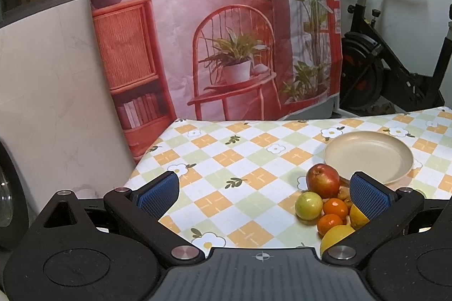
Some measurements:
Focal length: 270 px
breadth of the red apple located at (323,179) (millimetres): 65
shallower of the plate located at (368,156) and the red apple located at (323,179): red apple
